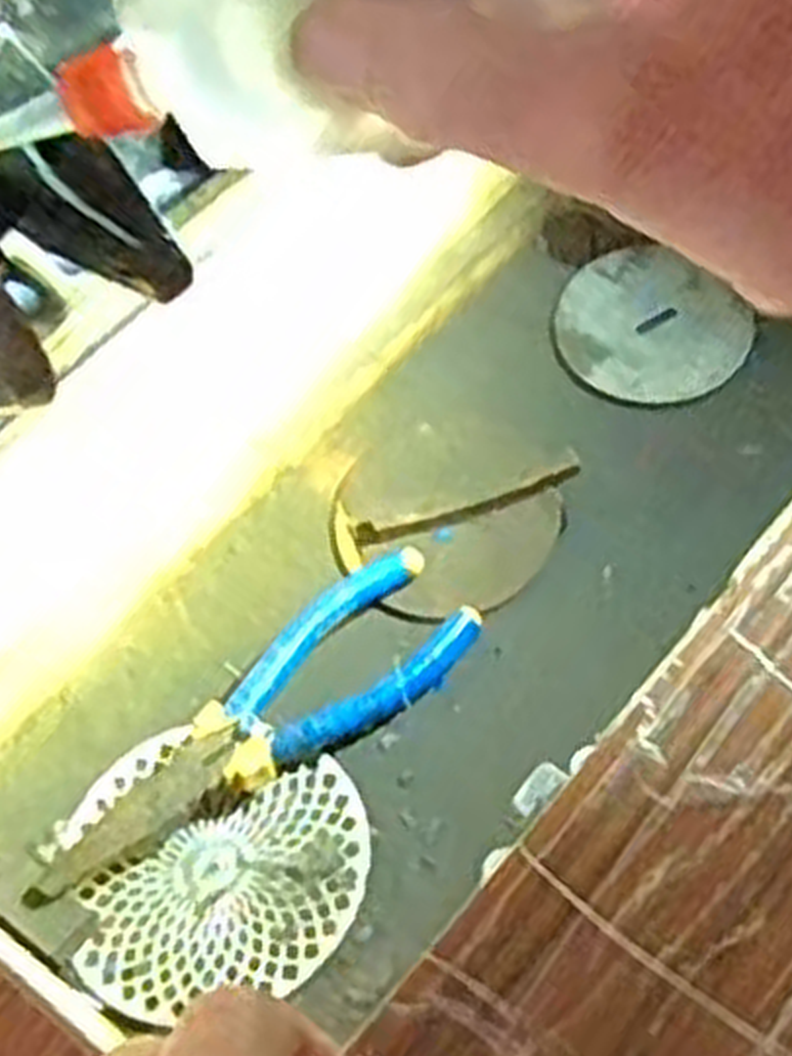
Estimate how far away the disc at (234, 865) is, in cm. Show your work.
Edges: (54, 836), (371, 836)
True span across the view ≈ 11.8 cm
Apparent span = 371 - 54 = 317 px
Focal length ≈ 1370 px
Distance = focal length × true span / apparent span = 1370 × 11.8 / 317 = 51.0 cm
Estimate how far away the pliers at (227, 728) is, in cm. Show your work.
Edges: (34, 908), (465, 608)
True span across the view ≈ 20.0 cm
Apparent span = √((465 - 34)² + (908 - 608)²) = 525 px
Distance = focal length × true span / apparent span = 1370 × 20.0 / 525 = 52.2 cm
